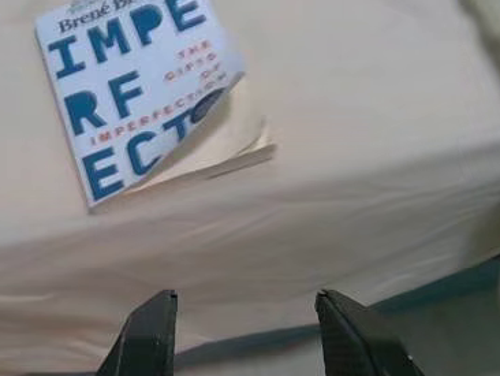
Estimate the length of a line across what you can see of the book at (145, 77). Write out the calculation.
True size ≈ 15.6 cm
Endpoints: (58, 105), (235, 49)
Apparent size = sqrt((235 - 58)^2 + (105 - 49)^2) = 186 px
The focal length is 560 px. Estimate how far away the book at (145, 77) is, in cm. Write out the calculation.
Depth = focal length * true size / apparent size = 560 * 15.6 / 186 = 47.0 cm
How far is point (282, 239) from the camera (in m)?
0.46
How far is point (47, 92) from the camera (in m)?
0.47
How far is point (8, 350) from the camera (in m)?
0.48
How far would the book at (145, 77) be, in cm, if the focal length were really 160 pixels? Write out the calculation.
Depth = focal length * true size / apparent size = 160 * 15.6 / 186 = 13.4 cm
